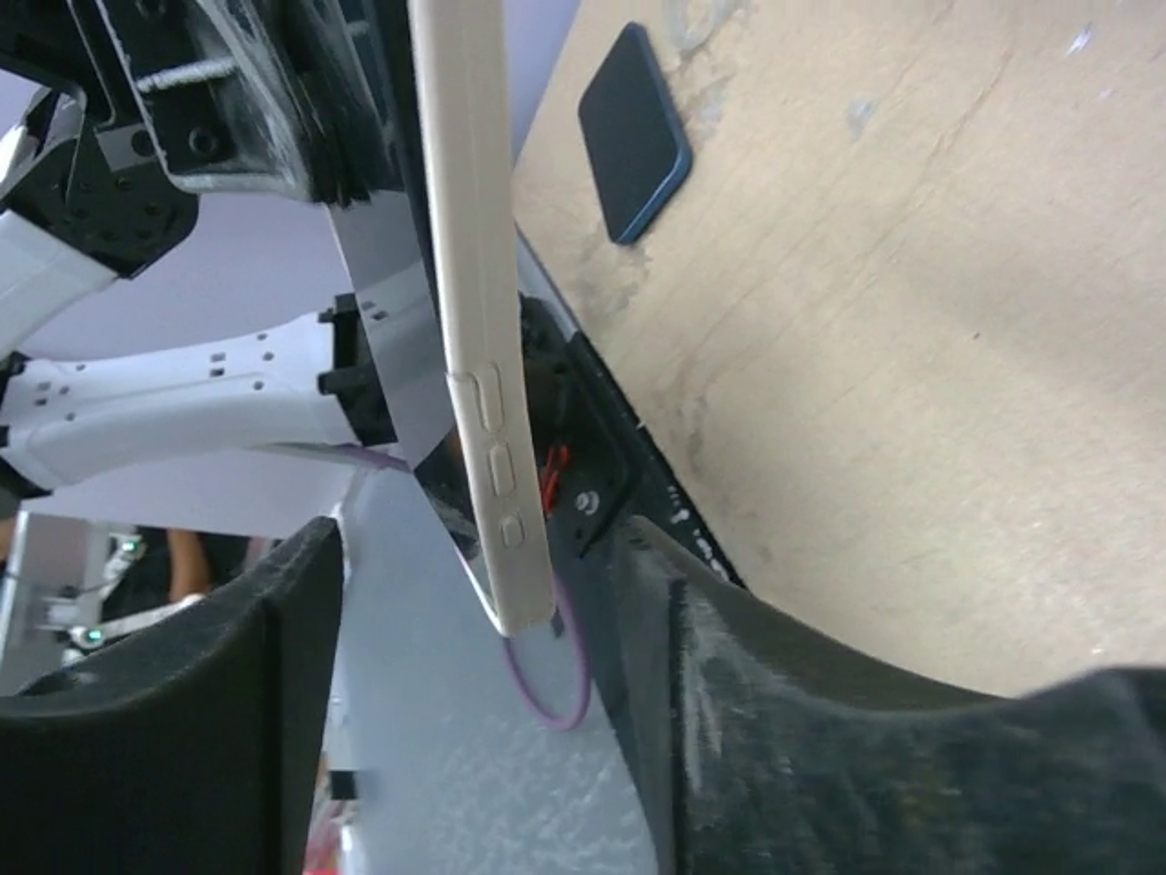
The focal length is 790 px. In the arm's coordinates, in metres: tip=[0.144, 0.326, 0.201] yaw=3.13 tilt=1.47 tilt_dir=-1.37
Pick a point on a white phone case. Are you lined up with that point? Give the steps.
White phone case: at (492, 383)
Spot straight below the gripper: (1099, 621)
Error right in the image ≈ 0.040 m, ignoring height (the point only appears left of the landing spot because of the viewpoint)
Error up in the image ≈ 0.006 m
Image right, in the arm's axes = (cos(yaw), sin(yaw)) = (cos(3.13), sin(3.13)) = (-1.000, 0.012)
Image up, in the arm's axes = (-sin(yaw), cos(yaw)) = (-0.012, -1.000)
Move = error right × image right + error up × image up = 0.040 × (-1.000, 0.012) + 0.006 × (-0.012, -1.000) = (-0.040, -0.006) m
Goal = tip + move = (0.144, 0.326) + (-0.040, -0.006) = (0.104, 0.320) m
Length of the move = √((-0.040)² + (-0.006)²) = 0.040 m
Lined up (within 0.02 m)? 0.040 ≥ 0.02, so no
